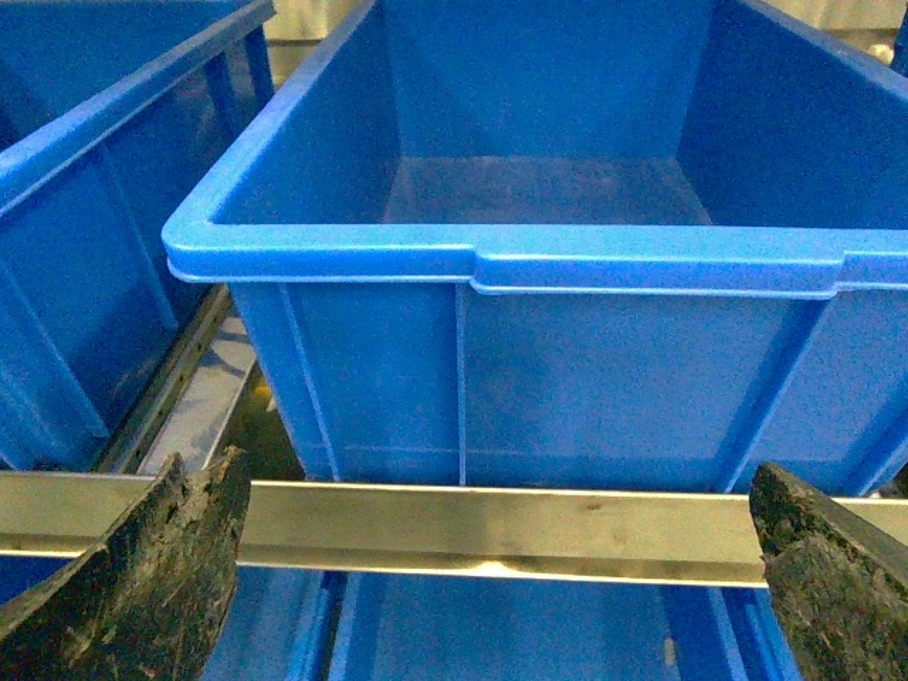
(1) If the goal is to move the gripper toward the blue bin at 433,308, is the correct sideways direction left or right?
Solution: left
(2) Imagine sliding the blue bin at 433,308 to where the metal rail at 461,528 is: how far left/right, up/down and forward/back does it go, by the camera's axes? [centimetres]
Solution: 1.2cm right, then 10.5cm down, then 7.0cm forward
